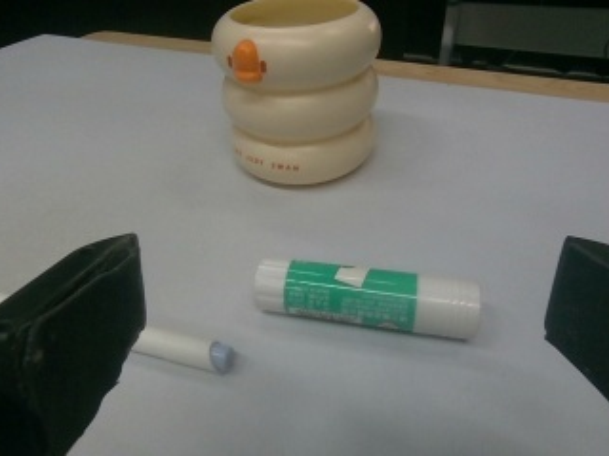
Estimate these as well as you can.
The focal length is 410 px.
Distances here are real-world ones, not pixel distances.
Going straight from point (65, 183) to point (505, 316) covers 12 inches.
Going straight from point (177, 373) to point (65, 399) covers 5 inches.
Going straight from point (589, 234) to point (421, 354) covers 5 inches.
Looking through the camera, point (421, 354) is about 7 inches away.
Along the camera's viewing axis, point (122, 67) is 19 inches out.
When point (177, 373) and point (65, 399) are compared by camera distance, the farther is point (177, 373).
Measured from the camera, point (505, 316) is 8 inches away.
